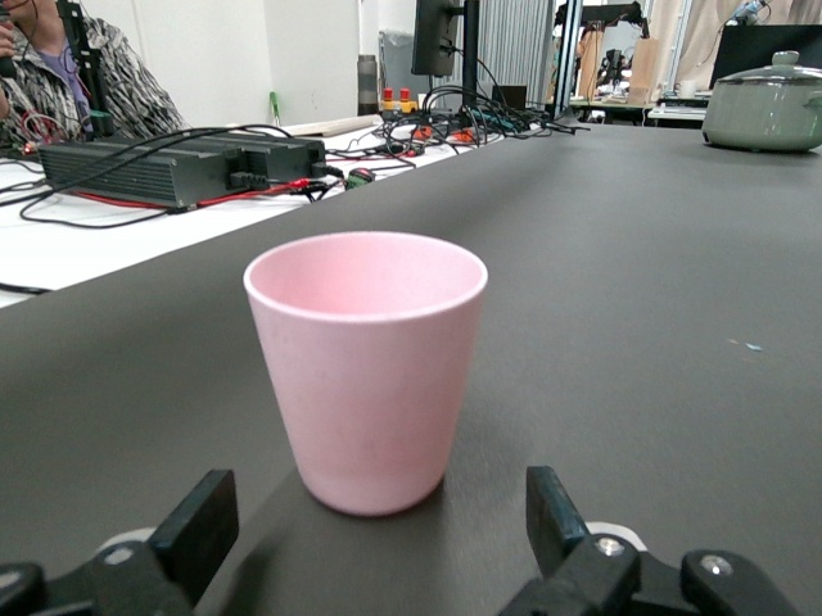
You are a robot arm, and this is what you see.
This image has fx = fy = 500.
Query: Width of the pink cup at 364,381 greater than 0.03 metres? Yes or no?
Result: yes
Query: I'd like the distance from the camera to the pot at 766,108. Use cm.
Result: It's about 102.0 centimetres away.
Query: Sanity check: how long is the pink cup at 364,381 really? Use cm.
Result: Estimated 9.7 centimetres.
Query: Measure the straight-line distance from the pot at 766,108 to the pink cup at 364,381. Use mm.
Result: I get 1235 millimetres.
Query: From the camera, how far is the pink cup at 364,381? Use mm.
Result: Approximately 135 millimetres.
